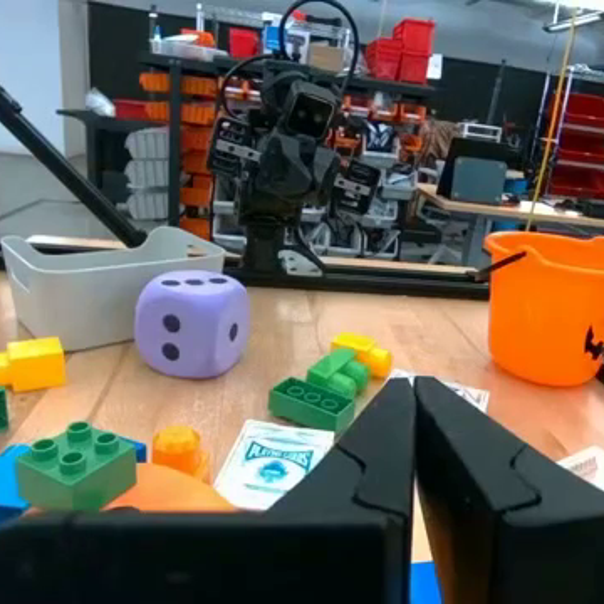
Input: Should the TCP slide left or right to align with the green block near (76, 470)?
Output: That's left.
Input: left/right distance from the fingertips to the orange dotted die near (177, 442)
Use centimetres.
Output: Roughly 11.3 cm to the left for the orange dotted die near (177, 442).
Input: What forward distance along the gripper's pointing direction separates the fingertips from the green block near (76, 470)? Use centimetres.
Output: Approximately 7.5 cm.
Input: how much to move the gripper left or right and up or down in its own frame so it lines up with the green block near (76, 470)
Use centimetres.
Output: In the gripper's frame, pointing the fingers straight at the green block near (76, 470) calls for a shift of 11.8 cm to the left and 7.6 cm down.
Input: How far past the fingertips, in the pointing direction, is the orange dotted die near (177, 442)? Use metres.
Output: Still 0.165 m.
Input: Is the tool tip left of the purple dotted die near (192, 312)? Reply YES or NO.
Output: NO
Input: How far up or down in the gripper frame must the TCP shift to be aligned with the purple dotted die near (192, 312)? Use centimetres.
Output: The TCP, moving up or down in the tool frame to center on the purple dotted die near (192, 312), needs to go 11.3 cm down.
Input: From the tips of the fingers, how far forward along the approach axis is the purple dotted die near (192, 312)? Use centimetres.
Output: The purple dotted die near (192, 312): 33.4 cm.
